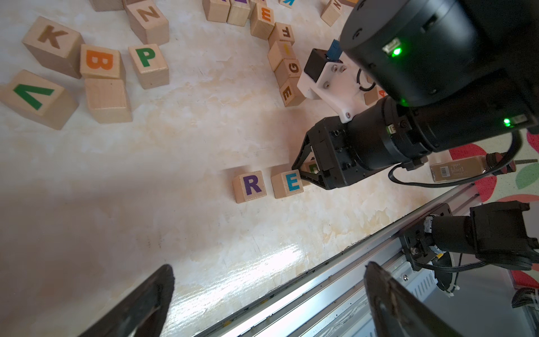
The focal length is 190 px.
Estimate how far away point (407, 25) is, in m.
0.087
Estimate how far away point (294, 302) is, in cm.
24.0
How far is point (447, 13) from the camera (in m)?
0.085
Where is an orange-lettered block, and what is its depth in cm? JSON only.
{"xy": [102, 65], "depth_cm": 17.9}
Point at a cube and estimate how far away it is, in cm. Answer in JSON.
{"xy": [53, 42], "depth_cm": 16.6}
